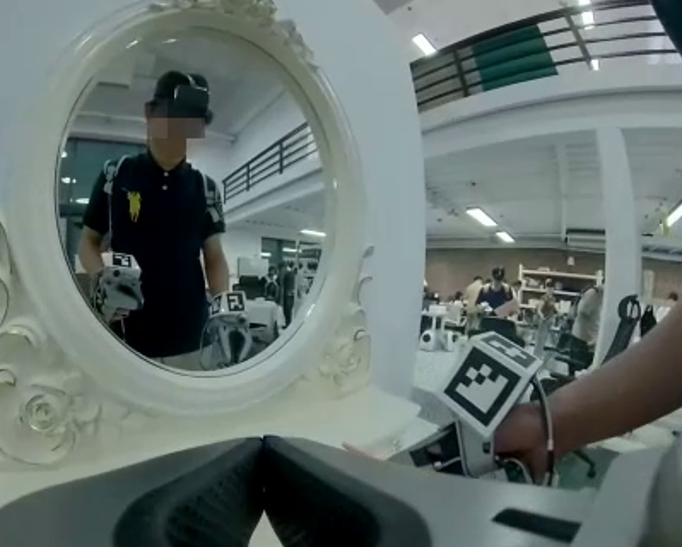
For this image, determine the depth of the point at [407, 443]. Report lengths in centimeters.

50.8

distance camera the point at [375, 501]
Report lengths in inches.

2.4

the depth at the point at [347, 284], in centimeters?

50.3

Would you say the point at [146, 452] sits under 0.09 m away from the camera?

no

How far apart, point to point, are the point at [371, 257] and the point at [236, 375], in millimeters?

351

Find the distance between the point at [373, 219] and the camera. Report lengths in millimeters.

625

